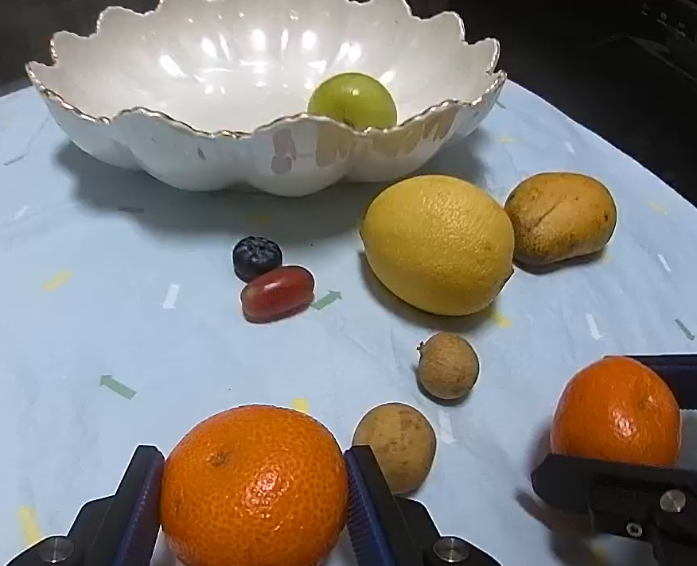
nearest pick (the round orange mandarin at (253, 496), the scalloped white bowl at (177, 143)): The round orange mandarin.
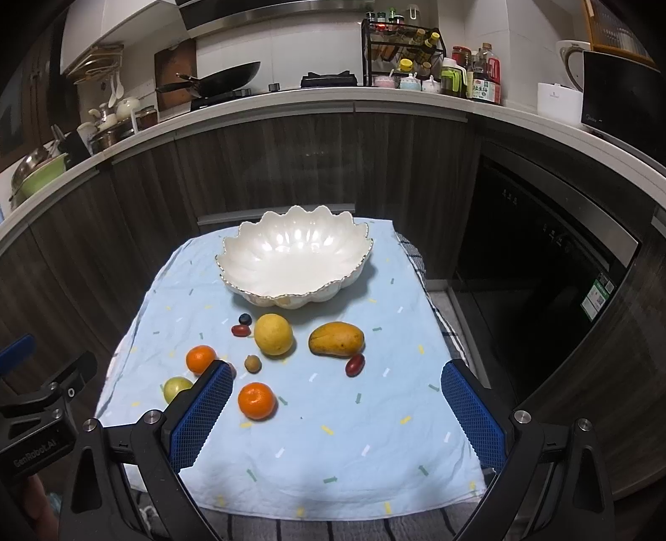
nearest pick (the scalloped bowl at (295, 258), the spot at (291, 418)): The spot at (291, 418).
